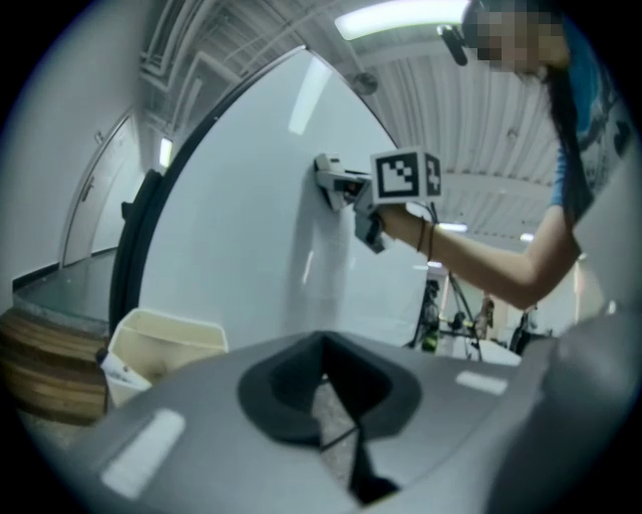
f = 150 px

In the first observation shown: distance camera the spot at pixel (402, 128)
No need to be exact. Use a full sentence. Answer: The distance between the lens and the spot at pixel (402, 128) is 1.35 meters.
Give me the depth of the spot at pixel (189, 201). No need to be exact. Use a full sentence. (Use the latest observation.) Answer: The distance from the camera to the spot at pixel (189, 201) is 0.15 meters.
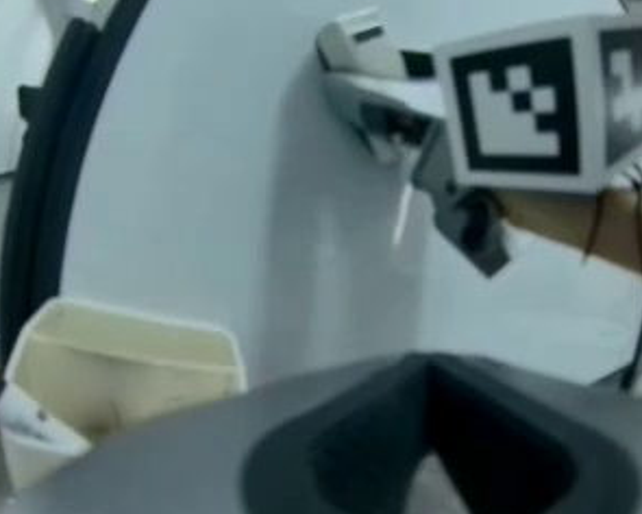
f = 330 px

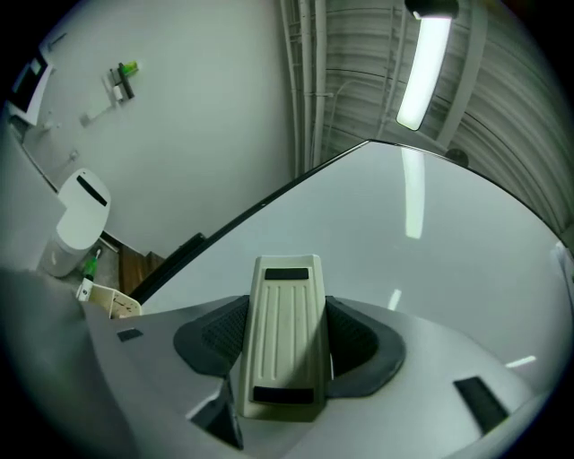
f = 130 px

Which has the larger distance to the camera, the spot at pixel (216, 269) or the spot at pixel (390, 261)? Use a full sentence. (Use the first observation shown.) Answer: Comparing how far the spot at pixel (216, 269) and the spot at pixel (390, 261) are from the camera, the farther is the spot at pixel (390, 261).
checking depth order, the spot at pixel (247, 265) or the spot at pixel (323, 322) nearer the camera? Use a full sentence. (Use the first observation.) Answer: Of the spot at pixel (247, 265) and the spot at pixel (323, 322), the camera is closer to the spot at pixel (247, 265).
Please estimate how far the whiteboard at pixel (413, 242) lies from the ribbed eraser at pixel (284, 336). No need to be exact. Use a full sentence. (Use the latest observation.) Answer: Between the whiteboard at pixel (413, 242) and the ribbed eraser at pixel (284, 336), the distance is 0.16 meters.
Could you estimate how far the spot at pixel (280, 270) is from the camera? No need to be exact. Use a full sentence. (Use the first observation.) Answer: The distance from the camera to the spot at pixel (280, 270) is 0.25 meters.
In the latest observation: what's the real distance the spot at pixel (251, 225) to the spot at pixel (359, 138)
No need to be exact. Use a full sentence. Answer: The 3D distance between the spot at pixel (251, 225) and the spot at pixel (359, 138) comes to 1.85 meters.
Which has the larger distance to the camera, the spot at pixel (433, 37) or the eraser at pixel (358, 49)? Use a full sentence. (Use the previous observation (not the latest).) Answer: In terms of distance to the camera, between the spot at pixel (433, 37) and the eraser at pixel (358, 49) the larger belongs to the spot at pixel (433, 37).
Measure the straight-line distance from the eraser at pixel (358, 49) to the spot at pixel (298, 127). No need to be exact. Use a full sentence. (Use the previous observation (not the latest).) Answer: The vector from the eraser at pixel (358, 49) to the spot at pixel (298, 127) has a length of 0.07 meters.
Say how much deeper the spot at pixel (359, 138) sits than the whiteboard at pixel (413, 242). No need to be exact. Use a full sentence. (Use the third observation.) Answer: The camera's distance to the spot at pixel (359, 138) is greater than its distance to the whiteboard at pixel (413, 242) by 1.24 meters.
